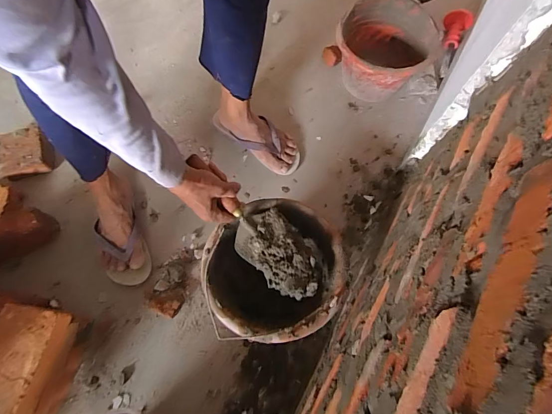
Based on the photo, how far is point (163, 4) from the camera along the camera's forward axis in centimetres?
102.8

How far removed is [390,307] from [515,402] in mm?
288

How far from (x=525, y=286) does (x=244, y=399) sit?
604mm

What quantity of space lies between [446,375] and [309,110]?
2.538 ft

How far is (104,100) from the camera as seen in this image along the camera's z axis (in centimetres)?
36.7

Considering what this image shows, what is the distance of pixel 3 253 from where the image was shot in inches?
26.73

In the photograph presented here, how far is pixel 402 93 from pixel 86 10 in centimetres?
81.6

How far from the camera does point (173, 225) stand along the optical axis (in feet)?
2.58

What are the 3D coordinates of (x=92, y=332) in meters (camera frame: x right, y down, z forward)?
(-0.366, 0.251, 0.683)

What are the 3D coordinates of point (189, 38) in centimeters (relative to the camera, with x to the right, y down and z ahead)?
(-25.7, -50.2, 101.2)

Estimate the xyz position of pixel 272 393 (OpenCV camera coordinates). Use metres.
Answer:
(-0.007, 0.366, 0.669)

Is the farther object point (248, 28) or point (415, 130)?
point (415, 130)

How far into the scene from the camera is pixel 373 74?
802 millimetres

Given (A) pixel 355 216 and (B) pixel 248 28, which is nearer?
(B) pixel 248 28

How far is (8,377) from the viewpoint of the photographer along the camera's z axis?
20.89 inches

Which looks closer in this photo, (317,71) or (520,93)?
(520,93)

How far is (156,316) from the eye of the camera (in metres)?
0.71

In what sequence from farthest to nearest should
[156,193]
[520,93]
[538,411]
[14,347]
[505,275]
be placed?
[156,193]
[14,347]
[520,93]
[505,275]
[538,411]

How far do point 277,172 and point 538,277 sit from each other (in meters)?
0.66

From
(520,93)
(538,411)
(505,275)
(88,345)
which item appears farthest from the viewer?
(88,345)

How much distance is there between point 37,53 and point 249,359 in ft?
2.01

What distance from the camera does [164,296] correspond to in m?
0.71

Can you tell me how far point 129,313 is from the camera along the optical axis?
0.71 m
